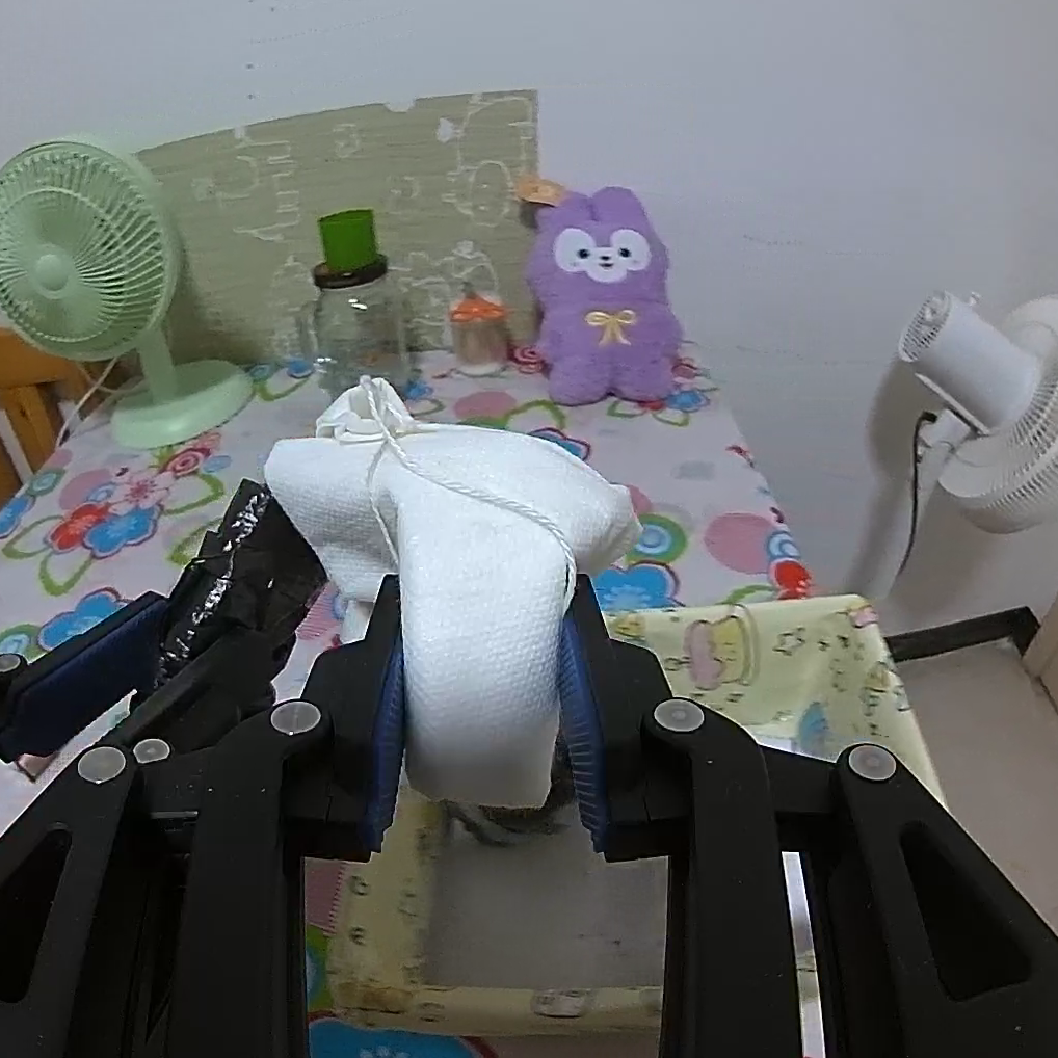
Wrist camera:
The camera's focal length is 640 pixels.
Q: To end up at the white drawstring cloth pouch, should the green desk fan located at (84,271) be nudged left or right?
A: right
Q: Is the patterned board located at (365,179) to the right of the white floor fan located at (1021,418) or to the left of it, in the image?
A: left
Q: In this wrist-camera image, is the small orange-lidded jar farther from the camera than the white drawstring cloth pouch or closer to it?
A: farther
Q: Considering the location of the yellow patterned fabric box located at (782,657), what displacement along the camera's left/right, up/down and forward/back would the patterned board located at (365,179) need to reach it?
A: right: 25.0 cm, down: 36.1 cm and back: 38.9 cm
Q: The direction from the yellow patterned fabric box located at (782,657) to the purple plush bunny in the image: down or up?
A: up
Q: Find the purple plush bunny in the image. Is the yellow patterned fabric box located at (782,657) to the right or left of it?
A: right
